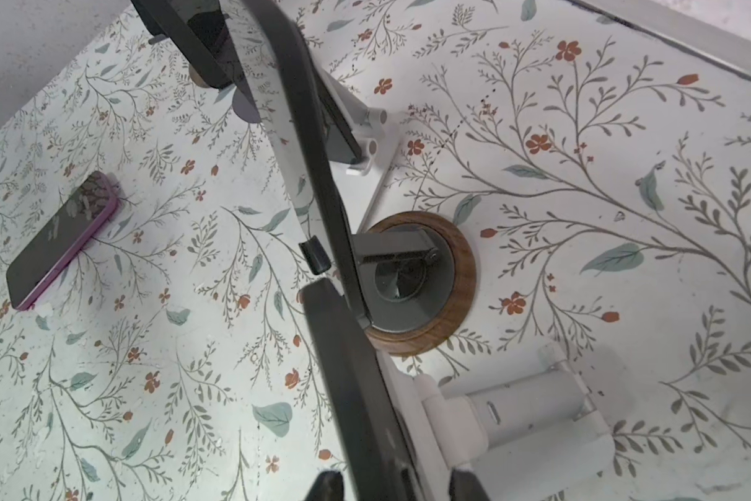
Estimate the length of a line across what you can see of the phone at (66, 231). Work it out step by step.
Real size ~ 15.3 cm
Edges: (10, 296), (110, 183)
Size in pixels = sqrt((110 - 10)**2 + (296 - 183)**2) = 151 px
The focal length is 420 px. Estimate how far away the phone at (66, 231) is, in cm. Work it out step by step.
Distance from the camera = focal length * real size / size in pixels = 420 * 15.3 / 151 = 42.6 cm
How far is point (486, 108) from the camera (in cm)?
30.8
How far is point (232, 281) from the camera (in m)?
0.335
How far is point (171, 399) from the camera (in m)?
0.313
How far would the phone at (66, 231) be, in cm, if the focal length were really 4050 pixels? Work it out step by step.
Distance from the camera = focal length * real size / size in pixels = 4050 * 15.3 / 151 = 410.4 cm
